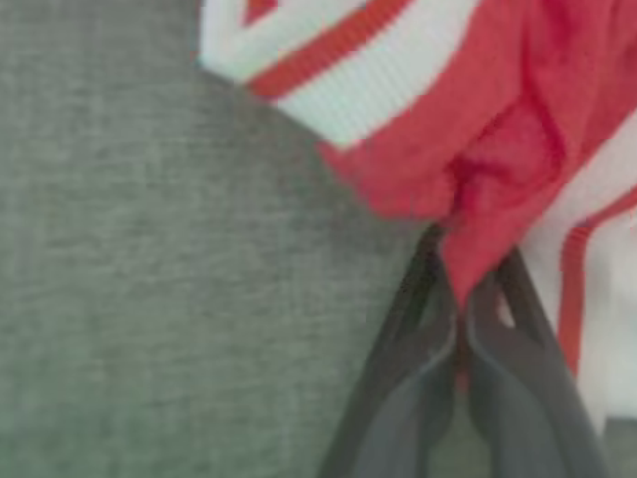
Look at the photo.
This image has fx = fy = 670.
Query: Depth to the spot at pixel (235, 391), please. (in mm)
Result: 93 mm.
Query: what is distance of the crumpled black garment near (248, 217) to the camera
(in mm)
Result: I can't see the crumpled black garment here.
